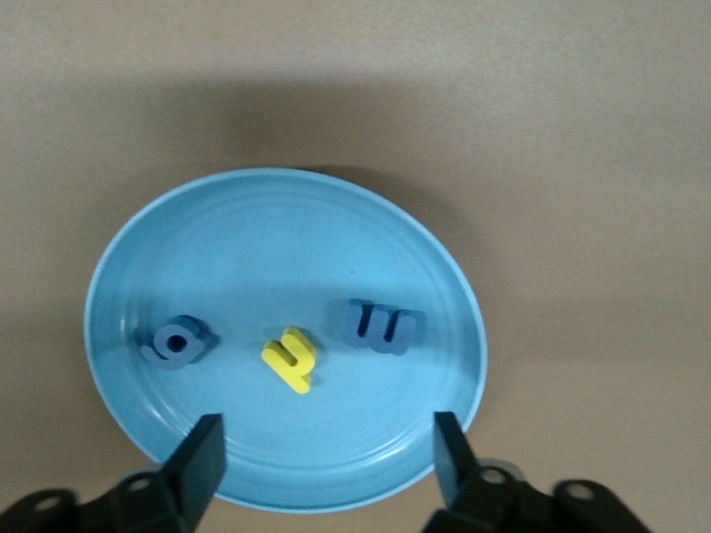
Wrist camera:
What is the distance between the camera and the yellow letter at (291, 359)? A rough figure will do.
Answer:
0.23 meters from the camera.
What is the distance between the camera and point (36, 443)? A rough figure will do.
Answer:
0.27 meters from the camera.
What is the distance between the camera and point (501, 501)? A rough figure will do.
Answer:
0.10 meters from the camera.
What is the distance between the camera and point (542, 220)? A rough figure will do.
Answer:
0.20 meters from the camera.
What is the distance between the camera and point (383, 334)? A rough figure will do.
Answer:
0.22 meters from the camera.
